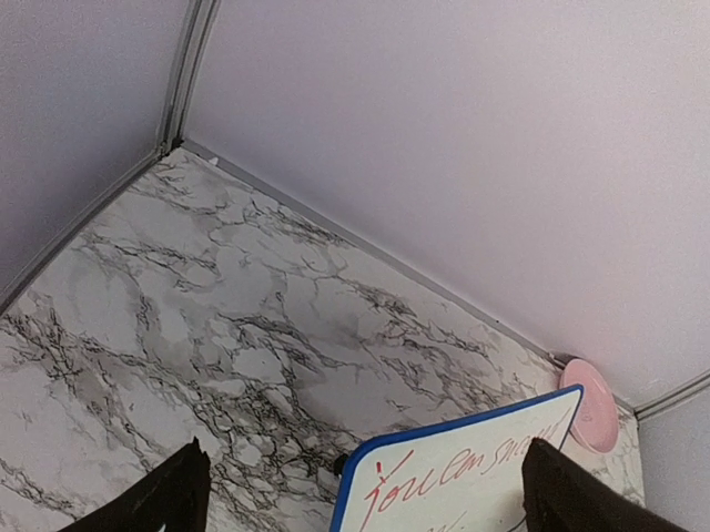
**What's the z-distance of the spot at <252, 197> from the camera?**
51.9 centimetres.

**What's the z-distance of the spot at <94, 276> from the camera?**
33.9 centimetres.

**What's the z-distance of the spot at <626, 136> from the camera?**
37.6 centimetres.

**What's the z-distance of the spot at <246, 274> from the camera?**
44.2 centimetres.

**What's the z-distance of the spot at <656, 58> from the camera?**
29.7 centimetres.

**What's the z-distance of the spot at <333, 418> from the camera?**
38.8 centimetres.

